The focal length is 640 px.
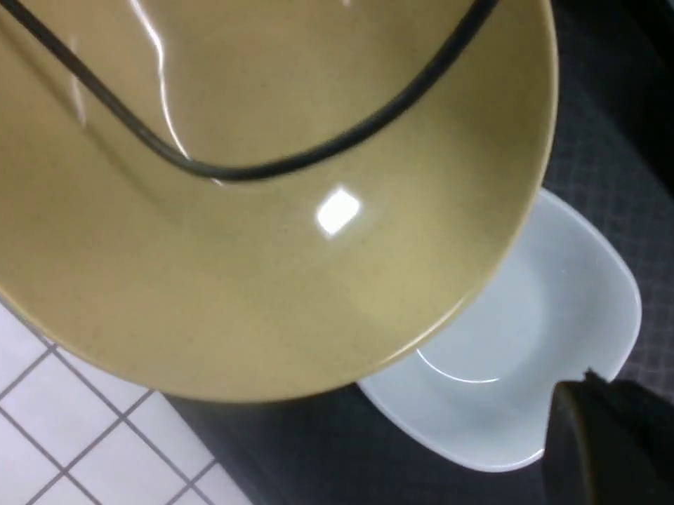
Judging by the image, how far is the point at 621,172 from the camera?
322 millimetres

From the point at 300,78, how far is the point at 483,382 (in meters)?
0.17

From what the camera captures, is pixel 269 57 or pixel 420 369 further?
pixel 420 369

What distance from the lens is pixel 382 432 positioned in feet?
1.05

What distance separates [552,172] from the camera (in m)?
0.32

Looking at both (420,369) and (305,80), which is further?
(420,369)

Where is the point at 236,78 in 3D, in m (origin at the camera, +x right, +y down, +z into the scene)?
(-0.043, -0.075, 0.278)

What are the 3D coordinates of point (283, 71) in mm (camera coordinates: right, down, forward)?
(-23, -77, 276)

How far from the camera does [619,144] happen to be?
0.32 meters

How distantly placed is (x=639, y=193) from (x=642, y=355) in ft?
0.28

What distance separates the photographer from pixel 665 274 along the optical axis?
326 mm

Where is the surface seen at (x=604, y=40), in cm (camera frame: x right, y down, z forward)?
(13.4, -10.7, 31.8)

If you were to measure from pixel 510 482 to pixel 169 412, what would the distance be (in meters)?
0.18

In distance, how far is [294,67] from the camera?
27.4cm

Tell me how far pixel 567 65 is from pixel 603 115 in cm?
3.1

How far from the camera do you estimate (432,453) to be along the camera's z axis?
323mm

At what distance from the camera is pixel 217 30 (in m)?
0.28

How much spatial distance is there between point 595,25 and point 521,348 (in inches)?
6.53

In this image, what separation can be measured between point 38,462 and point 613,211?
0.31 meters

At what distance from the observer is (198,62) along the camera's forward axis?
0.28 meters

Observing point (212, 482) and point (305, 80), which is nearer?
point (305, 80)
